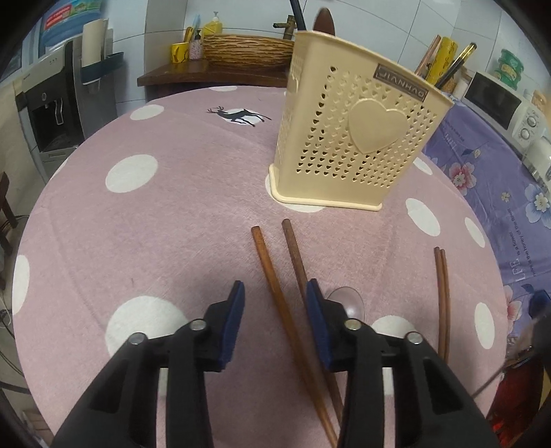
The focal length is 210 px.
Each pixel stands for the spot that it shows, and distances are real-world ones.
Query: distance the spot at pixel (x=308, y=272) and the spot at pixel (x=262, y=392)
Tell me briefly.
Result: Approximately 96 mm.
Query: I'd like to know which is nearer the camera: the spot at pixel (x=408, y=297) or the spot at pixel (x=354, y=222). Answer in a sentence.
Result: The spot at pixel (x=408, y=297) is nearer the lens.
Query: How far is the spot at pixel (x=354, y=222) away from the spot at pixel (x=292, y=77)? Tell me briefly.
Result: 150 mm
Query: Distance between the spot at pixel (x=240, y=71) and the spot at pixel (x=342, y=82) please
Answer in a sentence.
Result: It comes to 655 mm.
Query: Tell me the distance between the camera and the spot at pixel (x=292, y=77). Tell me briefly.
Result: About 137 mm from the camera.
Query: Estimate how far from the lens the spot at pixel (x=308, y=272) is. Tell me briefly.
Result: Estimated at 163 mm.
